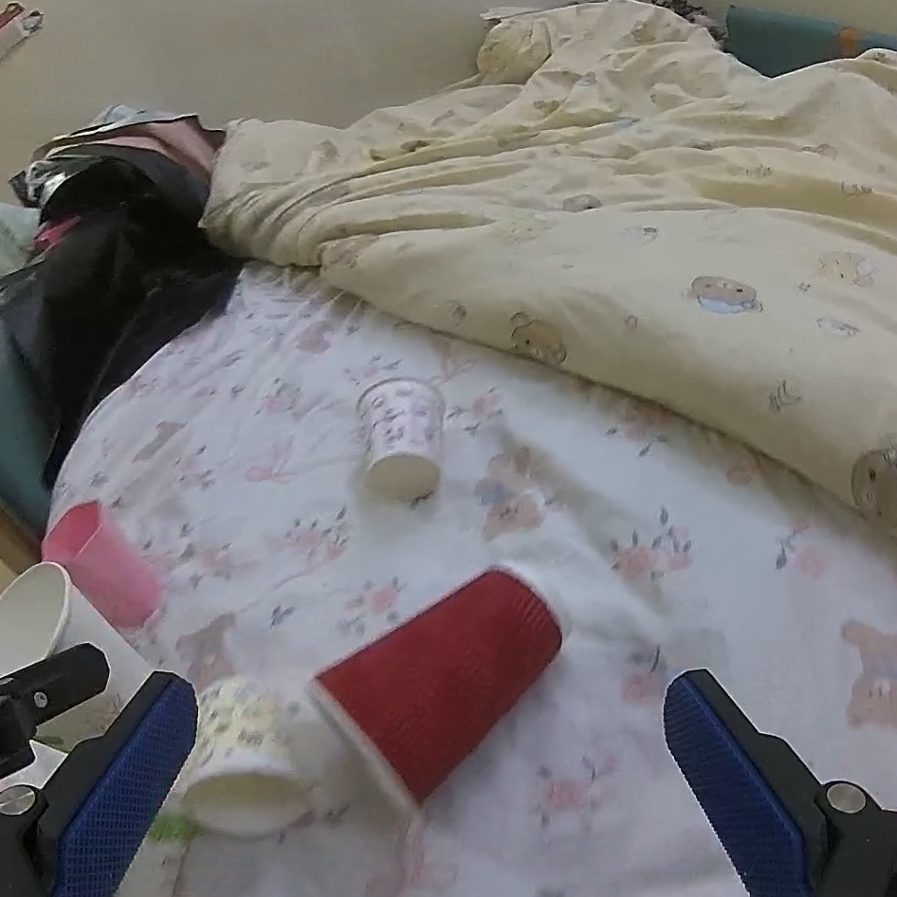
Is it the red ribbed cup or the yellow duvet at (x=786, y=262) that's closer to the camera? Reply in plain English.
The red ribbed cup and the yellow duvet differ in depth, and the closer of them is the red ribbed cup.
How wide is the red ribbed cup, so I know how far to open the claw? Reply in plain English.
The real-world width of the red ribbed cup is close to 0.070 m.
